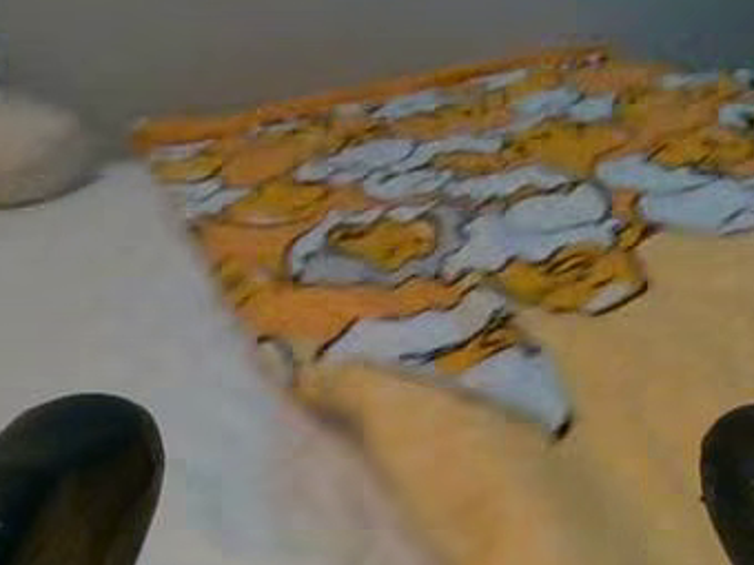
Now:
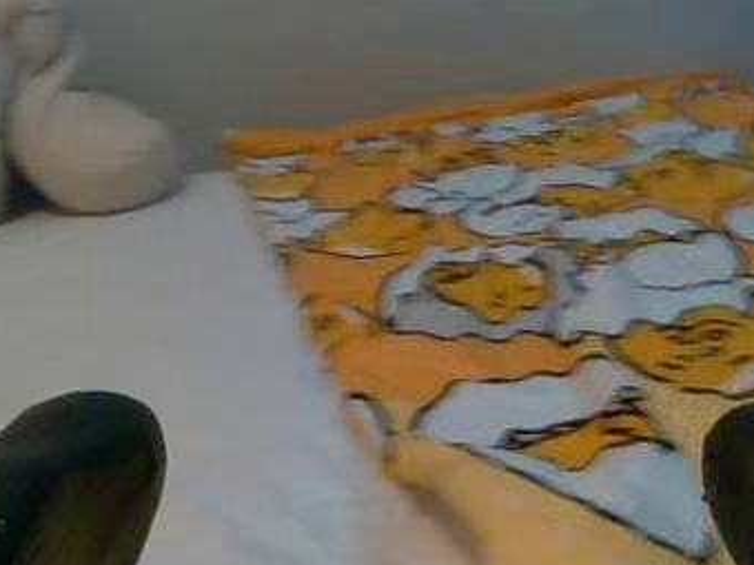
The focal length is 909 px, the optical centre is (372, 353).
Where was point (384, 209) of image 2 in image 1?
[289, 183]
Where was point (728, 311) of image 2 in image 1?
[594, 246]
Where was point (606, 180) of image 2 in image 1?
[492, 146]
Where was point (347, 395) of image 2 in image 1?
[256, 339]
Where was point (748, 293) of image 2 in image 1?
[612, 231]
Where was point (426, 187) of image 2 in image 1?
[328, 161]
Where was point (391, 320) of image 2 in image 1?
[296, 275]
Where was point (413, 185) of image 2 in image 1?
[316, 160]
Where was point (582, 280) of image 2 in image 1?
[468, 230]
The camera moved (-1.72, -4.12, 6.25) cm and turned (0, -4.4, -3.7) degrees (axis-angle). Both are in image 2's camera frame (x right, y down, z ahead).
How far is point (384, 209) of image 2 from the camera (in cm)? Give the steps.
In image 1: (289, 183)
Lens distortion: small
Without the rotation = (289, 183) rotated by (0, 4.4, 3.7) degrees = (370, 181)
Parallax in y = 181 - 209 = -28 px
Pixels from centre = 181 - 353 = -172 px
Depth = (focal length * move down - pixels from centre * move ahead) / parallax = (909 * (-4.12) - (-172) * 6.25) / (-28) = (-3745.08 - (-1075)) / (-28) = -2670.08 / (-28) = 95.4 cm
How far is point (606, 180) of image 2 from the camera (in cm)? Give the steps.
In image 1: (492, 146)
Lens distortion: small
Without the rotation = (492, 146) rotated by (0, 4.4, 3.7) degrees = (577, 154)
Parallax in x = 577 - 606 = -29 px
Pixels from centre = 577 - 372 = 205 px
Depth = (focal length * move right - pixels from centre * move ahead) / parallax = (909 * (-1.72) - 205 * 6.25) / (-29) = (-1563.48 - 1281.25) / (-29) = -2844.73 / (-29) = 98.1 cm
